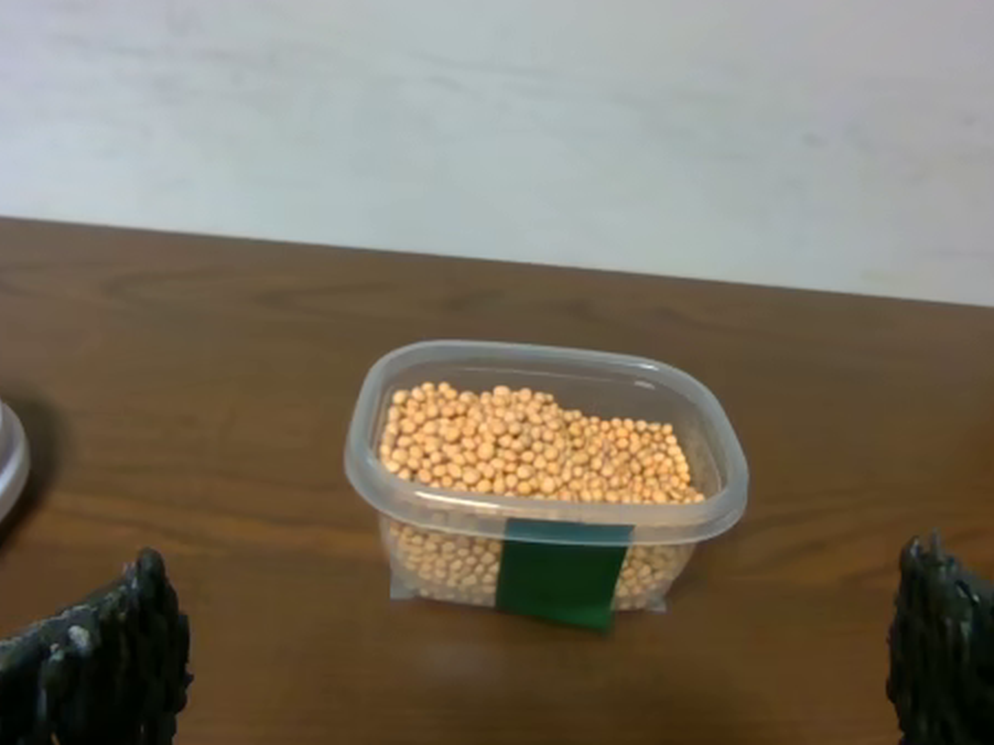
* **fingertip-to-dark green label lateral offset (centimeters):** right: 1.2
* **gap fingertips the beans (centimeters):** 20.5
